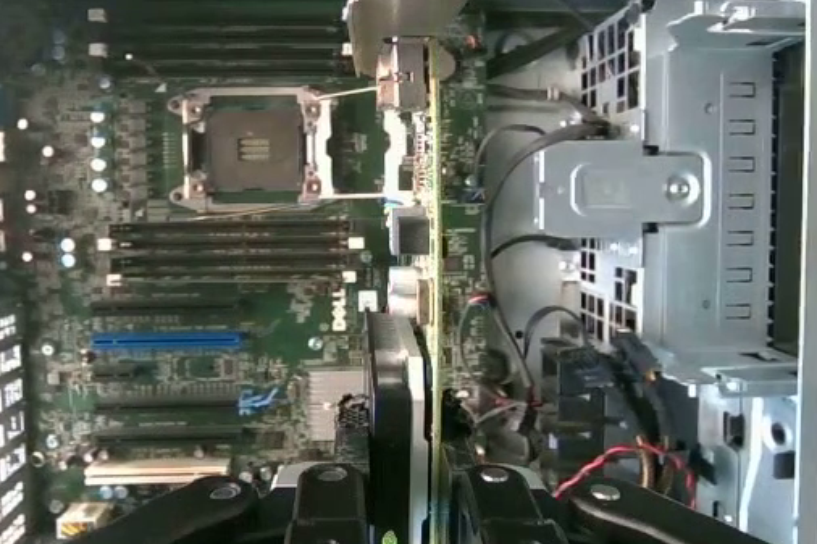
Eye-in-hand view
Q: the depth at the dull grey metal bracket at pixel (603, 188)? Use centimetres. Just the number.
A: 31.9
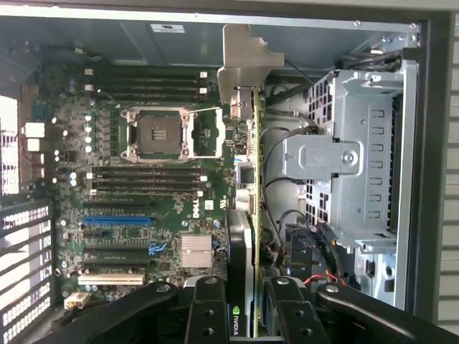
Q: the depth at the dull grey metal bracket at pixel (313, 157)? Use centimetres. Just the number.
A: 31.2
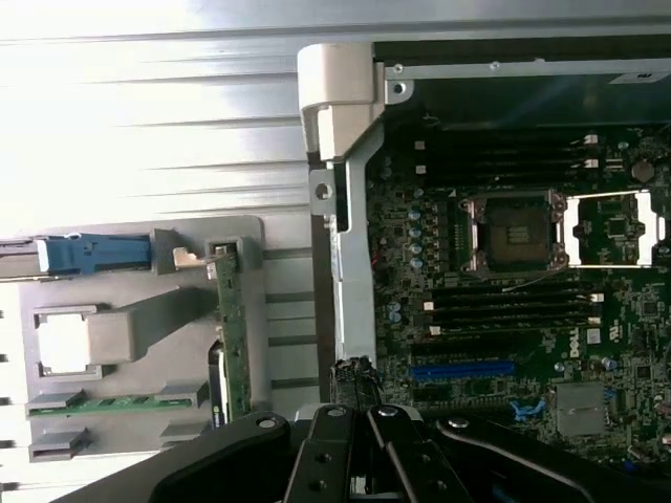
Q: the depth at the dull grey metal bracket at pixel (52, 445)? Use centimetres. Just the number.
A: 34.6
